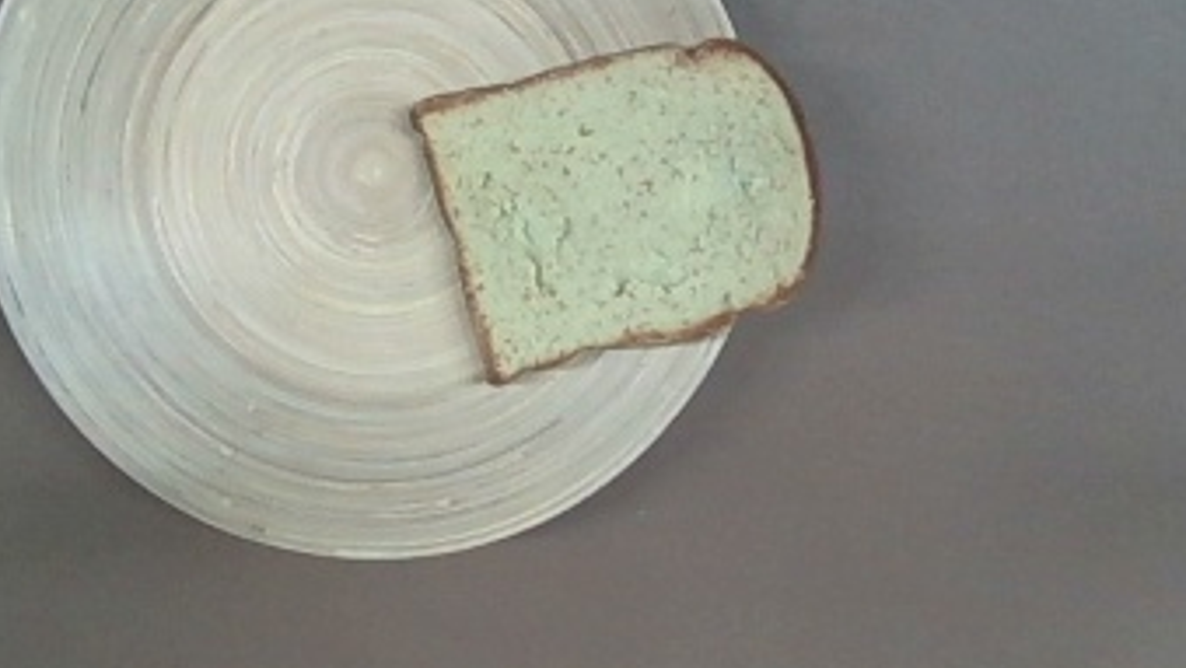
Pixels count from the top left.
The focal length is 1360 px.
Q: Planning a pinch grasp on the bread: how wide is it? Answer in a sentence.
A: From the image, the width of the bread is estimated at 13.9cm.
Q: how far is the bread located at (631, 194) from the plate located at (218, 246) in real life
Answer in a sentence.
A: The 3D distance between the plate located at (218, 246) and the bread located at (631, 194) comes to 17.0cm.
Q: How far from the camera would you say the bread is? Answer in a sentence.
A: The bread is at a depth of 50.9cm.
Q: How far is the plate from where the picture was taken? Answer in a sentence.
A: Along the camera's viewing axis, the plate is 55.0cm out.
